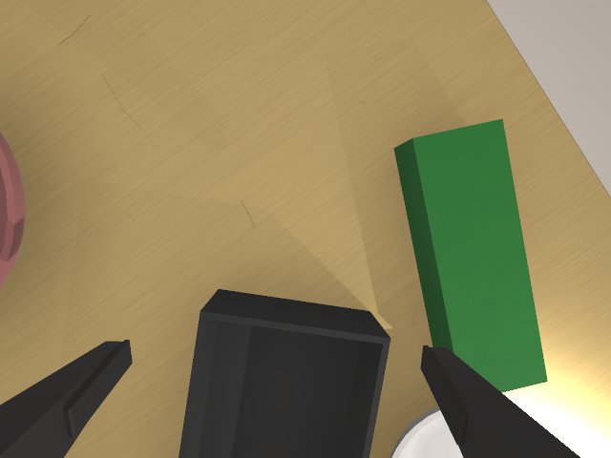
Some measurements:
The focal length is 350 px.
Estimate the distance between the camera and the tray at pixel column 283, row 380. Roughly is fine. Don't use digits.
eighteen centimetres

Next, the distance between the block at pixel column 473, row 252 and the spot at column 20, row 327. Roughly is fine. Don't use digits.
twenty-two centimetres

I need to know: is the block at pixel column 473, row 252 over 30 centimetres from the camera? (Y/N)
N

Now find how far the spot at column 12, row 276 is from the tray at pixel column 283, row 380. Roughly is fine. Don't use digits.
fourteen centimetres

